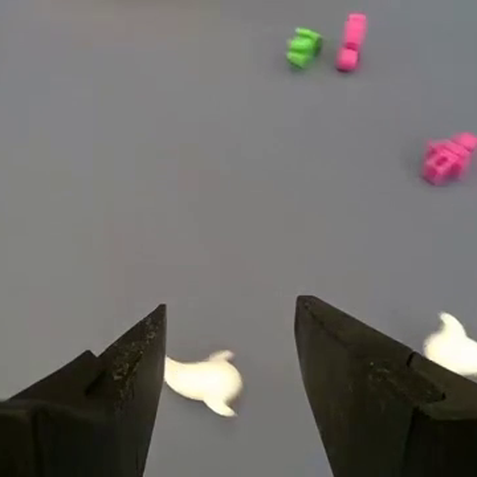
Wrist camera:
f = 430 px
Prompt: To shift a zoomed-in viewing window from the green toy at x=305, y=44 over to the white ghost at x=206, y=382, would the window move left or right?
Response: left

Prompt: Rejecting the object shown lower in the frame, which of the white ghost at x=206, y=382 or the green toy at x=305, y=44 would be chosen?
Response: the green toy

Prompt: If the image were flipped left-to-right, on which side of the white ghost at x=206, y=382 would the green toy at x=305, y=44 be, right or left?
Response: left

